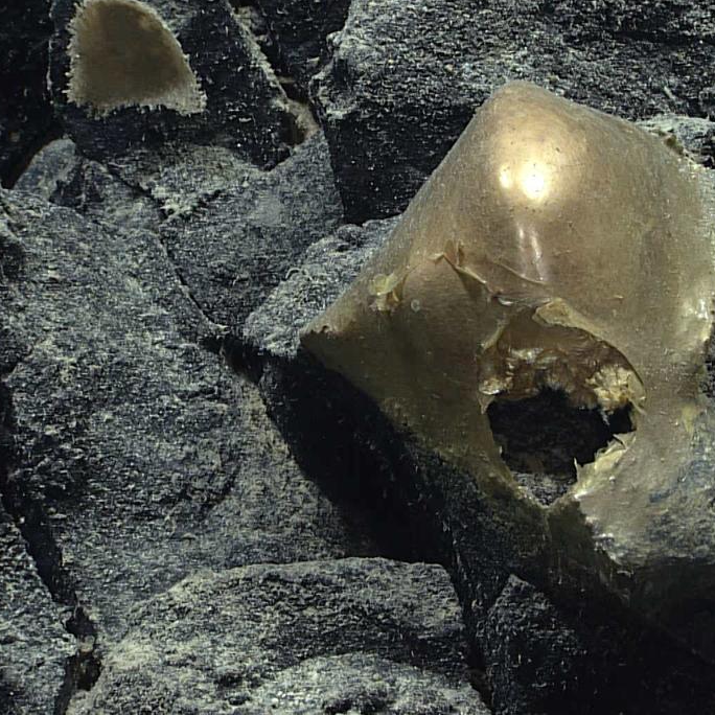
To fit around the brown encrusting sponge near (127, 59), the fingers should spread 4 centimetres.
